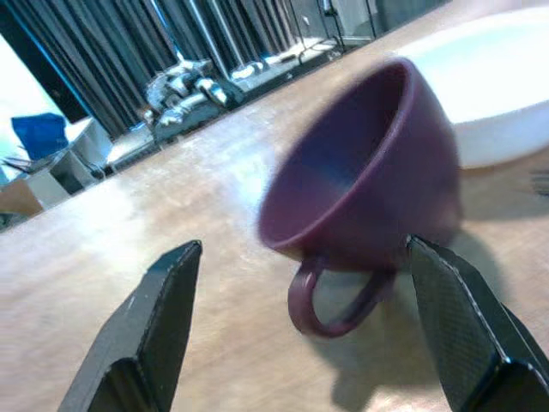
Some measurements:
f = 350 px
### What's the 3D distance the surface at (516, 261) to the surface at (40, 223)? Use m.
0.544

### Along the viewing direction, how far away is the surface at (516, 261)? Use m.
0.146

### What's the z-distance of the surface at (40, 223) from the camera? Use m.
0.479

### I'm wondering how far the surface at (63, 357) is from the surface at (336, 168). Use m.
0.207

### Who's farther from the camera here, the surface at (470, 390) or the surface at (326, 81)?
surface at (326, 81)

